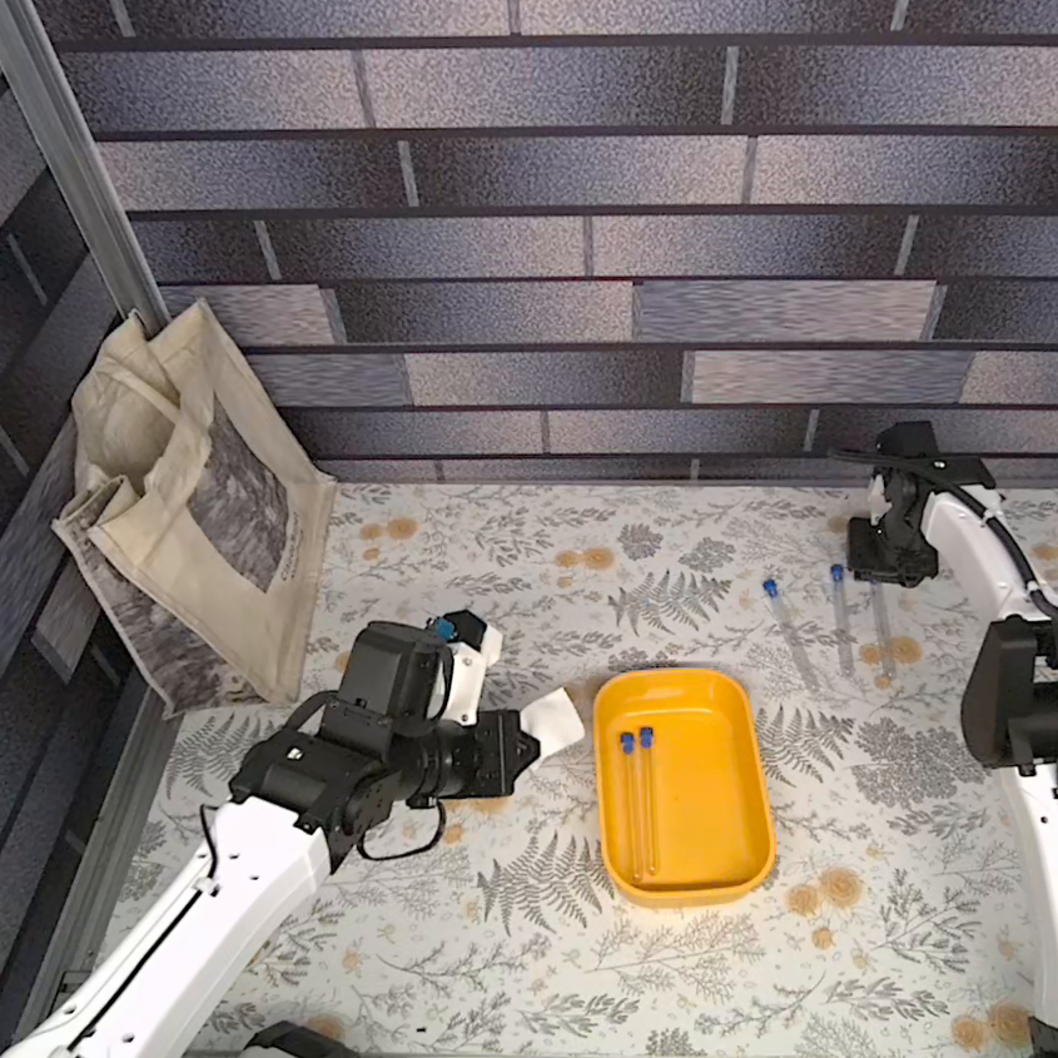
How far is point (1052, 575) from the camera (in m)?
1.144
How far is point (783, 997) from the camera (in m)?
0.829
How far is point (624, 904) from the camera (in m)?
0.876
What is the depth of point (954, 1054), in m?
0.798
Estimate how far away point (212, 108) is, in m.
0.890
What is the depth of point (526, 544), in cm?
117.6
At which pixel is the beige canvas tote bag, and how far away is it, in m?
(197, 518), 0.919 m
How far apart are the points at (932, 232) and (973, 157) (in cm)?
8.7
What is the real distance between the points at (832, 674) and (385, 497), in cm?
63.3
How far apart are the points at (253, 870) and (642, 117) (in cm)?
77.2
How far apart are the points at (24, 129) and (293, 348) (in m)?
0.332
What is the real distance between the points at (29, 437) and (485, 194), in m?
0.510
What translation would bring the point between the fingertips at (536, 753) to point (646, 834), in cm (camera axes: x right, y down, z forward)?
10.1, 10.6, 12.0
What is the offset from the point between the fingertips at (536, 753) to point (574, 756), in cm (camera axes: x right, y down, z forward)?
2.5, 4.1, 18.4
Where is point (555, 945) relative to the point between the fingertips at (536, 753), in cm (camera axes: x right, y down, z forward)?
1.2, 19.4, 6.2
